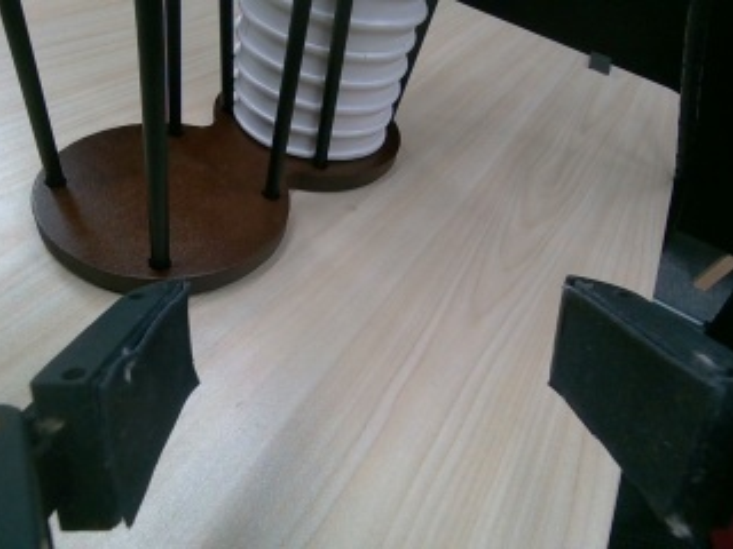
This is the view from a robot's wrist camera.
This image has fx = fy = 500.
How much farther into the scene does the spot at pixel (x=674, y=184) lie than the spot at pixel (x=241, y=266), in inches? The range offset of the spot at pixel (x=674, y=184) beyond the spot at pixel (x=241, y=266) is 7.0 in.
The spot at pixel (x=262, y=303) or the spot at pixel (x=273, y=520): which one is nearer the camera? Looking at the spot at pixel (x=262, y=303) and the spot at pixel (x=273, y=520), the camera sits closer to the spot at pixel (x=273, y=520).
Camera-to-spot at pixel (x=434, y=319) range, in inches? The spot at pixel (x=434, y=319) has a depth from the camera of 8.6 in.
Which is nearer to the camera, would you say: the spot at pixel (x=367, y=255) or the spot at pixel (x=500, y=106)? In this photo, of the spot at pixel (x=367, y=255) and the spot at pixel (x=500, y=106), the one closer to the camera is the spot at pixel (x=367, y=255).
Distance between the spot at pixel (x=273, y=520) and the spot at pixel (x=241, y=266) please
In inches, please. Straight-line distance, the spot at pixel (x=273, y=520) to the spot at pixel (x=241, y=266): 3.7 in.
